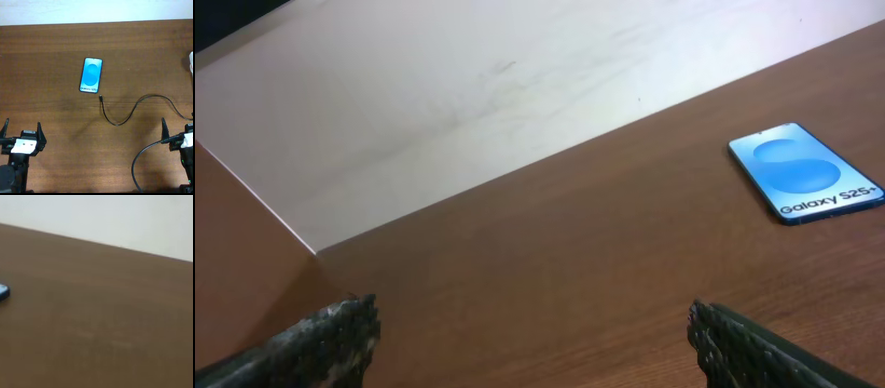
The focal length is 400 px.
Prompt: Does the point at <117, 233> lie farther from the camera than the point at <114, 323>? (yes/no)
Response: Yes

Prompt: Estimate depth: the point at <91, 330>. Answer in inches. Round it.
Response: Approx. 17 in

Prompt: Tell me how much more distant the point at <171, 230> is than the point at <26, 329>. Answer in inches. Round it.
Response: Approx. 7 in

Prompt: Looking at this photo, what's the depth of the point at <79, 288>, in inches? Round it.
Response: Approx. 20 in

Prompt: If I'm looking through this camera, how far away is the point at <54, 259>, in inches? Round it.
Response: Approx. 23 in

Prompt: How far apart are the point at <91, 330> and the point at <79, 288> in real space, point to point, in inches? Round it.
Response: Approx. 4 in

